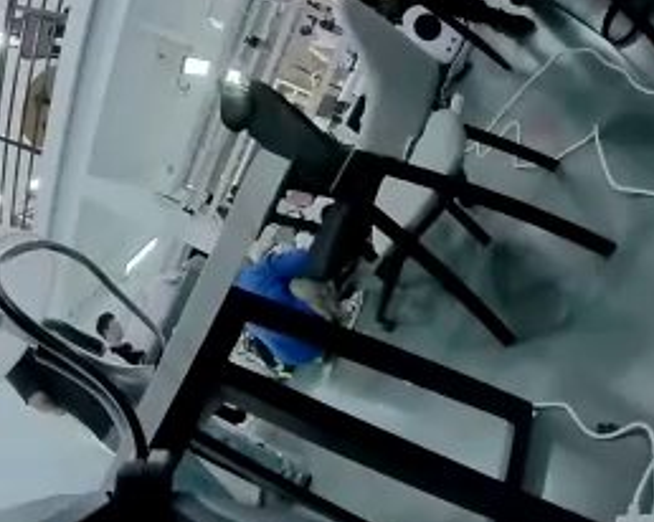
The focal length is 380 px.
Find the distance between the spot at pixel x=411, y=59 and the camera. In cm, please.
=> 85.5 cm
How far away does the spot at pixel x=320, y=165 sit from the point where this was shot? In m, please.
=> 1.512 m
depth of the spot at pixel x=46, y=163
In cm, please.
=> 277.7 cm
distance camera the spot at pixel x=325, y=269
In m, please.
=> 1.506 m
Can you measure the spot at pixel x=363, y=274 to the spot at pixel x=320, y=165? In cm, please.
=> 94.2 cm
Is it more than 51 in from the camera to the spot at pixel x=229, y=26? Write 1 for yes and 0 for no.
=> 1
